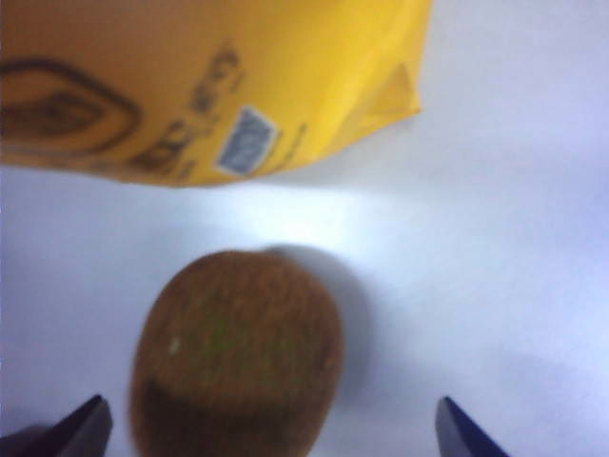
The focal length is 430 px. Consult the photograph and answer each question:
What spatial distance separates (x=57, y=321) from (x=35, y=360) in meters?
0.020

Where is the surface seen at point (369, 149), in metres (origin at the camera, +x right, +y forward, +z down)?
(0.020, 0.148, -0.027)

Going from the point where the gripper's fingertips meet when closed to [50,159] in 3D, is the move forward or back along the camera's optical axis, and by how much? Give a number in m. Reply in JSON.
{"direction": "back", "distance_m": 0.046}

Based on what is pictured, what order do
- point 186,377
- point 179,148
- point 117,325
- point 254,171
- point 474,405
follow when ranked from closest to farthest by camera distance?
point 179,148 → point 254,171 → point 186,377 → point 474,405 → point 117,325

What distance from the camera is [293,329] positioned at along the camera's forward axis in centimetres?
11.5

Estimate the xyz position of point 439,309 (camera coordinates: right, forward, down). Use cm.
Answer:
(4.2, 14.3, 2.6)

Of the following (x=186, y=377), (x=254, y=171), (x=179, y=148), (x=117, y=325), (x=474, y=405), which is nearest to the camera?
(x=179, y=148)

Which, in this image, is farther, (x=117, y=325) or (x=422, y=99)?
(x=117, y=325)

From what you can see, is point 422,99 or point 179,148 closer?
point 179,148

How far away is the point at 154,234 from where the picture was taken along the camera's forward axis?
166mm

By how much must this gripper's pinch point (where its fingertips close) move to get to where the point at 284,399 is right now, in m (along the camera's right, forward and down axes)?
(0.002, 0.017, 0.006)

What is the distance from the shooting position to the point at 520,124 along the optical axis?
137 mm

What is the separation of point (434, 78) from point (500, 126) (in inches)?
1.03

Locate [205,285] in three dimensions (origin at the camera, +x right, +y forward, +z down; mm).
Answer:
(-29, 117, 15)

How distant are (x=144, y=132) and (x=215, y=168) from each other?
23 millimetres

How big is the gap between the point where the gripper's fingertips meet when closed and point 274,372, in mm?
17

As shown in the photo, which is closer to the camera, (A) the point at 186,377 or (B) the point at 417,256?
(A) the point at 186,377

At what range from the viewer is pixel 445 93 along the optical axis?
142 millimetres

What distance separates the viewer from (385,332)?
0.482 feet

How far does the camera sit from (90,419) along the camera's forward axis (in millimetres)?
85

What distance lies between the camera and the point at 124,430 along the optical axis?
0.558ft

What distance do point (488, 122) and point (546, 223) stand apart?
3.7cm

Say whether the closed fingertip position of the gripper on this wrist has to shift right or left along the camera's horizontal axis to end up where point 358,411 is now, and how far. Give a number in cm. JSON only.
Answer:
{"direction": "right", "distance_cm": 2.5}

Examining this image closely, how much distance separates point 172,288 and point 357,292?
6.2 cm

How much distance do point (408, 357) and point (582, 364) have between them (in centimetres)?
5.2

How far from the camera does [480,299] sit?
140mm

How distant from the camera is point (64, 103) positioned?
41 millimetres
